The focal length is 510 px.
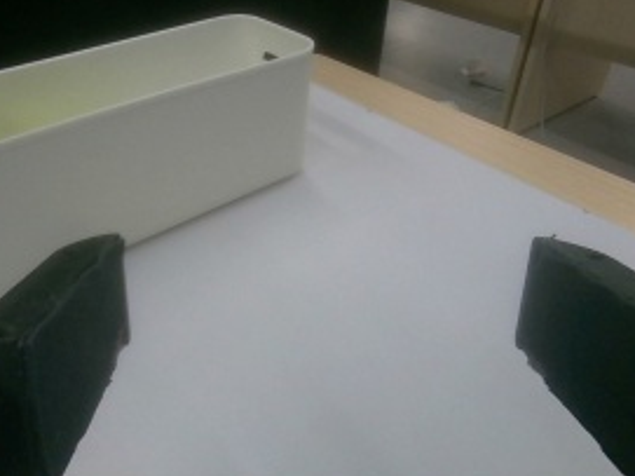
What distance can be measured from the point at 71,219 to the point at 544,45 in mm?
1665

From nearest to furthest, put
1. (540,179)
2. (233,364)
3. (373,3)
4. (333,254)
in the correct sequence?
(233,364), (333,254), (540,179), (373,3)

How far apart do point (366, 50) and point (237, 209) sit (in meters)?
1.20

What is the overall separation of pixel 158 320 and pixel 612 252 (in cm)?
27.2

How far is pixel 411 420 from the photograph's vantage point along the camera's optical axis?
231 mm

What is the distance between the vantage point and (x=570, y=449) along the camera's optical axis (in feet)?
0.74

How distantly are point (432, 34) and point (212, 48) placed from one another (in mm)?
2489

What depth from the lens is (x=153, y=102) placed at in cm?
26.5

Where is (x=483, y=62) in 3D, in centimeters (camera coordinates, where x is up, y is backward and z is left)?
(78.4, -231.4, -73.5)

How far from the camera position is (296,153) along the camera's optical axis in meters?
0.36

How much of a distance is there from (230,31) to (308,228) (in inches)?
6.47

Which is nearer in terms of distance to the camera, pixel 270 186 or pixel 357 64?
pixel 270 186

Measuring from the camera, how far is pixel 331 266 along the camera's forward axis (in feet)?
1.01

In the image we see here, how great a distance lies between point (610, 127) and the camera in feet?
6.14

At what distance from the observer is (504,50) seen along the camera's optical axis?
2429 mm

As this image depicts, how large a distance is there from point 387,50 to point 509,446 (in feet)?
7.98

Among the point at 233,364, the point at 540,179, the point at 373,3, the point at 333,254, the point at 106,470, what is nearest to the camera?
the point at 106,470

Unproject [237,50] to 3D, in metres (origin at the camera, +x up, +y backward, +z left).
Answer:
(0.143, -0.382, 0.061)

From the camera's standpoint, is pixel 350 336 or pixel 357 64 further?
pixel 357 64

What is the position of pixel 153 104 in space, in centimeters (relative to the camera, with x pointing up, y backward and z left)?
(7.2, -26.6, 8.8)

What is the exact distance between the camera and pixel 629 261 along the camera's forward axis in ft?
1.04

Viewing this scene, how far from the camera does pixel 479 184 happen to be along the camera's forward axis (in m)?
0.38
